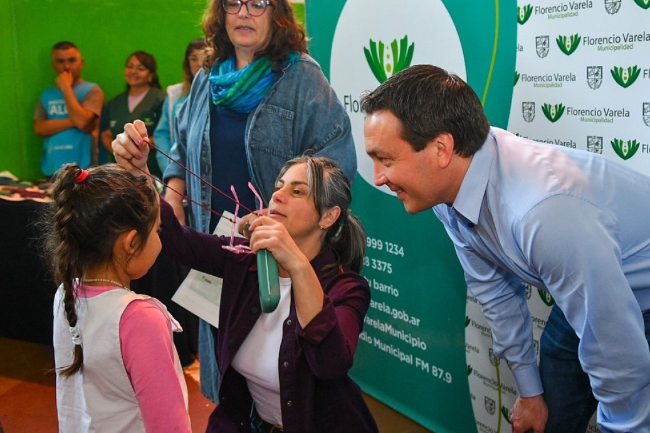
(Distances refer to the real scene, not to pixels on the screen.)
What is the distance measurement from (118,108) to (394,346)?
334 centimetres

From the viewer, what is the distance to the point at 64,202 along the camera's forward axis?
1520 millimetres

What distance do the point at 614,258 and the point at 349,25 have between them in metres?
2.15

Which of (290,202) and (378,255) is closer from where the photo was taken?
(290,202)

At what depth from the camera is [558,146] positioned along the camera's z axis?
1.71m

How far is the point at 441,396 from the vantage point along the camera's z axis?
3109mm

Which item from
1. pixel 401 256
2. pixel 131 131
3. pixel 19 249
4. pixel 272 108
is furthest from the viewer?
pixel 19 249

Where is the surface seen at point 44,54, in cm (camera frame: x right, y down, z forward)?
(-245, -142, 589)

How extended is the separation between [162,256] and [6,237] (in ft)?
3.95

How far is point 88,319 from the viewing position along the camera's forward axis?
1.50 m

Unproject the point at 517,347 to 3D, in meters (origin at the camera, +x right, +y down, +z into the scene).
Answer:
(0.57, 0.39, 1.98)

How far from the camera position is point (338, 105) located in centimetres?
237

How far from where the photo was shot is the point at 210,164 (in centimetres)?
234

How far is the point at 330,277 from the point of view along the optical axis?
189 cm

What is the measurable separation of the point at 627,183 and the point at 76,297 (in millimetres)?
1335

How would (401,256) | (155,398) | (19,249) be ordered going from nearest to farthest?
(155,398), (401,256), (19,249)

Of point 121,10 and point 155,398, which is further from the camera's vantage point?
point 121,10

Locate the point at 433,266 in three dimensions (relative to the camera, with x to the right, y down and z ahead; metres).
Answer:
(0.49, 0.23, 3.01)

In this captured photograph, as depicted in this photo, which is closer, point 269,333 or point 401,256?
point 269,333

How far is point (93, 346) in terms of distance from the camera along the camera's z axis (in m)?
1.47

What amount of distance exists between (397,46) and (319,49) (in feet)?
2.11

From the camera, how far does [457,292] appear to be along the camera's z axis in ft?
9.53

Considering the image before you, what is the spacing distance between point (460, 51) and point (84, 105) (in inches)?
157
